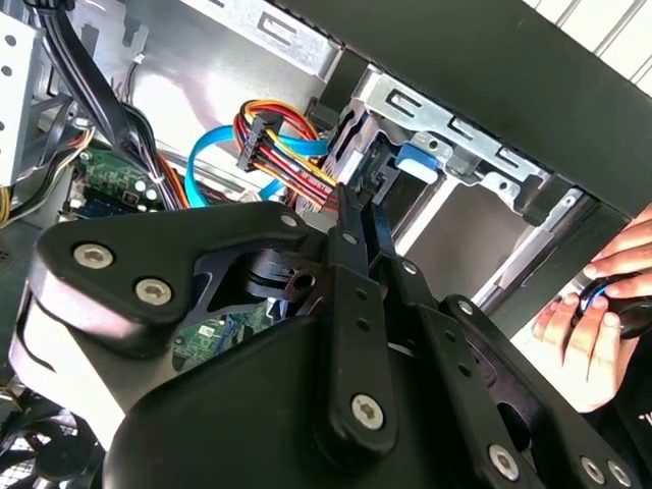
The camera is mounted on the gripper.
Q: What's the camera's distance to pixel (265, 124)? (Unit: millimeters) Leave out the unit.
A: 154
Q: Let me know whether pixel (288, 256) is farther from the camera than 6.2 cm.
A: Yes
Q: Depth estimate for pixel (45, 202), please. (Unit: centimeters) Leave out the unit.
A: 31.9
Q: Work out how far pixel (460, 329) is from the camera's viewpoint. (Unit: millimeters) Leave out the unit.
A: 97
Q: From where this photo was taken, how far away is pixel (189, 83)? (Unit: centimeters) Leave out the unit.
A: 28.8
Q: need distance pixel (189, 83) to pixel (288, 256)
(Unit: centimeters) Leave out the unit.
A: 23.0
